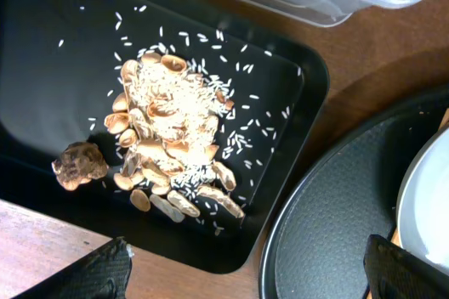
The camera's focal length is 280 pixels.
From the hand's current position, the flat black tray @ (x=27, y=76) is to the left.
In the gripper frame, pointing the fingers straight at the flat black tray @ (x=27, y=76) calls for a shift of 0.18m left and 0.03m up.
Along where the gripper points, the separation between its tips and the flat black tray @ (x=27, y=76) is 0.16m.
